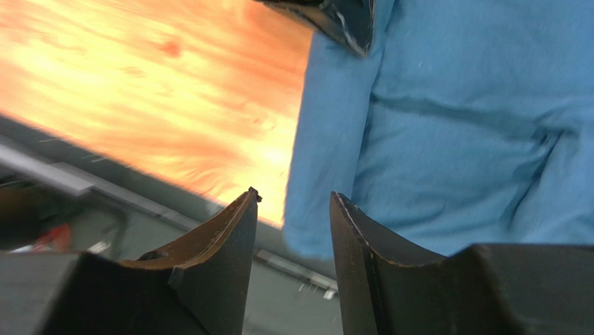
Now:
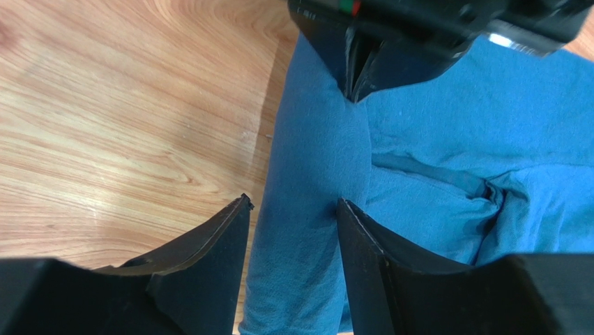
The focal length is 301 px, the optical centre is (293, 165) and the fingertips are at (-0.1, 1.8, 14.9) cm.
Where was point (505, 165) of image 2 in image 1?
[557, 102]
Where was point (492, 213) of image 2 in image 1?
[540, 154]
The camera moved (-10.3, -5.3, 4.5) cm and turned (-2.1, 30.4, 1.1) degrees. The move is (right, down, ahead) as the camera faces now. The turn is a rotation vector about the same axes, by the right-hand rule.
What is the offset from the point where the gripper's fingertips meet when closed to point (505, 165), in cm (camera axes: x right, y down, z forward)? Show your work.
In image 1: (557, 102)
Lens distortion: small
With the camera's turn undone = (557, 102) rotated by (2.1, -30.4, -1.1) degrees = (351, 104)
Disparity in x = 351 - 505 = -154 px
Pixels from centre = 351 - 293 = 58 px
Depth = (focal length * move right - pixels from centre * move ahead) / disparity = (301 * (-10.3) - 58 * 4.5) / (-154) = (-3100.3 - 261) / (-154) = -3361.3 / (-154) = 21.8 cm
Right of the camera ~ 15.6 cm
Down from the camera ~ 0.0 cm
From the fingertips = (right, down, depth) - fingertips = (15.6, 0.0, 21.8) - (-0.1, 1.8, 14.9) = (15.7, -1.8, 6.9) cm
Between the fingers? no
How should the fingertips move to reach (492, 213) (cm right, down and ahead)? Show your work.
In image 1: (540, 154)
Lens distortion: small
With the camera's turn undone = (540, 154) rotated by (2.1, -30.4, -1.1) degrees = (340, 144)
Disparity in x = 340 - 492 = -152 px
Pixels from centre = 340 - 293 = 47 px
Depth = (focal length * move right - pixels from centre * move ahead) / disparity = (301 * (-10.3) - 47 * 4.5) / (-152) = (-3100.3 - 211.5) / (-152) = -3311.8 / (-152) = 21.8 cm
Right of the camera ~ 14.6 cm
Down from the camera ~ 3.5 cm
From the fingertips = (right, down, depth) - fingertips = (14.6, 3.5, 21.8) - (-0.1, 1.8, 14.9) = (14.7, 1.7, 6.9) cm
Between the fingers? no
